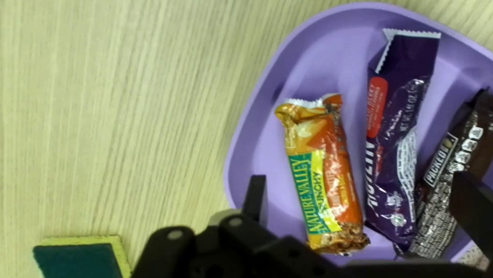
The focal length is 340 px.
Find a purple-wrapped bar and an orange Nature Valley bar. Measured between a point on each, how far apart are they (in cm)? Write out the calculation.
Purple-wrapped bar: pixel (397, 138), depth ≈ 20.8 cm
Orange Nature Valley bar: pixel (326, 185), depth ≈ 23.1 cm
Difference in the image plane ≈ 5.1 cm
Depth difference = 23.1 - 20.8 = 2.3 cm
Total distance = √(difference in the image plane² + depth difference²) = √(5.1² + 2.3²) = 5.6 cm
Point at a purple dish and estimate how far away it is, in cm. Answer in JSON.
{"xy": [315, 71], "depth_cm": 22.9}
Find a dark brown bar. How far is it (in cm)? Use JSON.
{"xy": [478, 138], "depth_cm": 20.9}
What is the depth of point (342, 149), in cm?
22.3
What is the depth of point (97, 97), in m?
0.248
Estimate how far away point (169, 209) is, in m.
0.284
